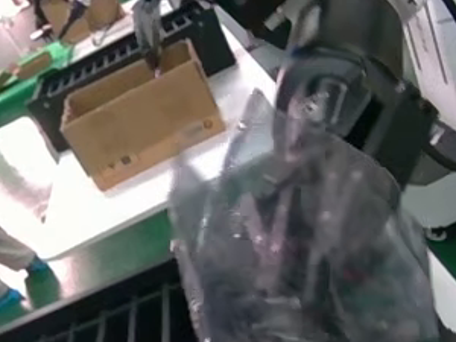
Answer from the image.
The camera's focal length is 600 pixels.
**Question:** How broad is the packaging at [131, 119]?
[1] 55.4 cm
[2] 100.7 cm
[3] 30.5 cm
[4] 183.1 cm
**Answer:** [3] 30.5 cm

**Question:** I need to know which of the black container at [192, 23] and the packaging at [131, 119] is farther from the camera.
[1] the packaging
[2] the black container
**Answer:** [2] the black container

